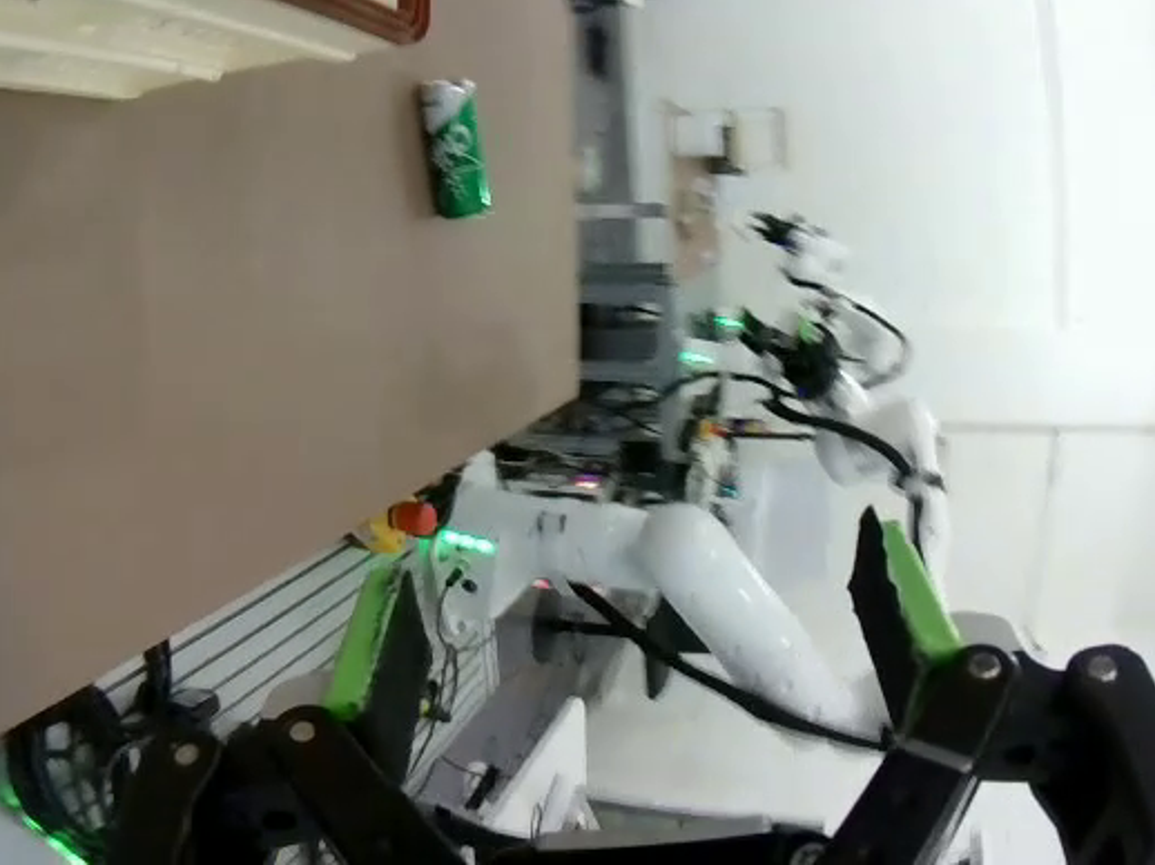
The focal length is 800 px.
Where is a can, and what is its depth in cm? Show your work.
Location: (447, 101)
Edge pixels: (446, 81), (464, 216)
Span in the image = sqrt((464 - 446)^2 + (216 - 81)^2) = 136 px
Actual span ≈ 13.4 cm
Depth = focal length * actual span / span in the image = 800 * 13.4 / 136 = 78.8 cm
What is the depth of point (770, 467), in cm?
307.9
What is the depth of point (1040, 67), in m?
3.612
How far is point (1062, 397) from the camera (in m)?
3.920
